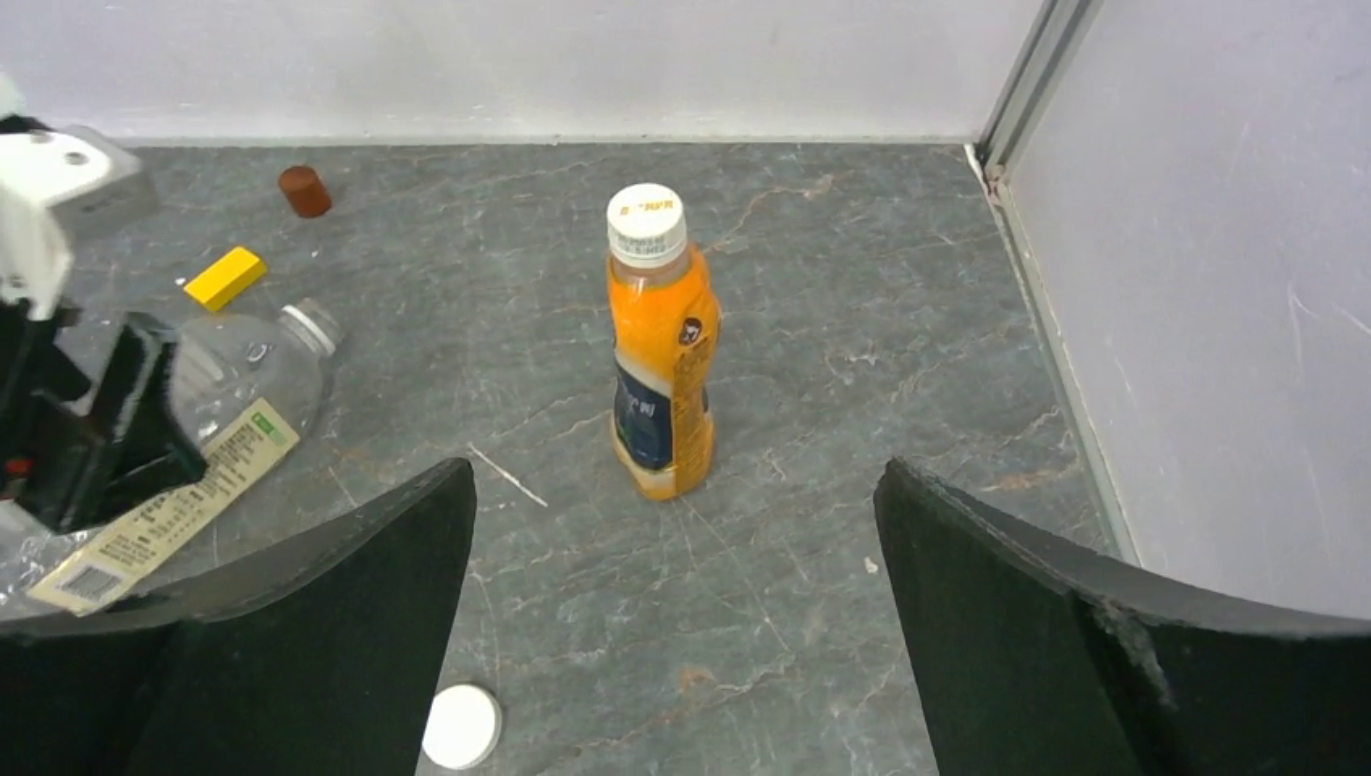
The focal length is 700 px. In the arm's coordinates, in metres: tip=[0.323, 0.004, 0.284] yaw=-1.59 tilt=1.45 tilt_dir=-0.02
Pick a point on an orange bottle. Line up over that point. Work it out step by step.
Orange bottle: pixel (660, 372)
Where the gripper would land: (675, 687)
Gap right in the image ≈ -0.008 m
Gap up in the image ≈ 0.103 m
Image right, in the arm's axes = (cos(yaw), sin(yaw)) = (cos(-1.59), sin(-1.59)) = (-0.019, -1.000)
Image up, in the arm's axes = (-sin(yaw), cos(yaw)) = (1.000, -0.019)
Move = gap right · image right + gap up · image up = -0.008 · (-0.019, -1.000) + 0.103 · (1.000, -0.019) = (0.103, 0.006) m
Target = tip + move = (0.323, 0.004) + (0.103, 0.006) = (0.426, 0.010) m
Distance to move = √(0.103² + 0.006²) = 0.103 m
Already lined up (within 0.02 m)? 0.103 ≥ 0.02, so no
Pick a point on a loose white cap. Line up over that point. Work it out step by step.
Loose white cap: pixel (463, 726)
Where the gripper would land: (675, 687)
Gap right in the image ≈ -0.110 m
Gap up in the image ≈ -0.021 m
Image right, in the arm's axes = (cos(yaw), sin(yaw)) = (cos(-1.59), sin(-1.59)) = (-0.019, -1.000)
Image up, in the arm's axes = (-sin(yaw), cos(yaw)) = (1.000, -0.019)
Move = gap right · image right + gap up · image up = -0.110 · (-0.019, -1.000) + (-0.021) · (1.000, -0.019) = (-0.019, 0.110) m
Target = tip + move = (0.323, 0.004) + (-0.019, 0.110) = (0.304, 0.114) m
Distance to move = √((-0.019)² + 0.110²) = 0.112 m
Already lined up (within 0.02 m)? 0.112 ≥ 0.02, so no
